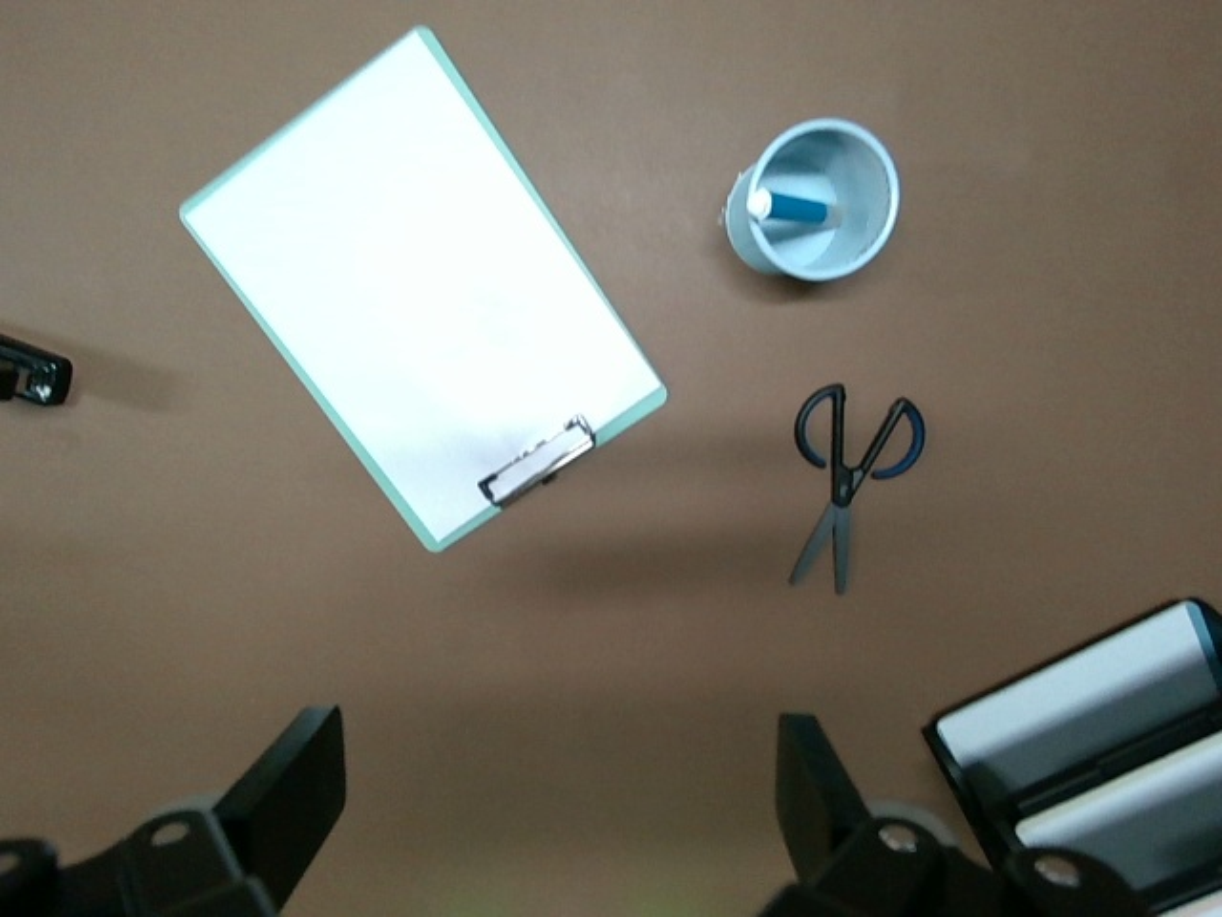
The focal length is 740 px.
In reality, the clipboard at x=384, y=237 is 22.3 cm wide.
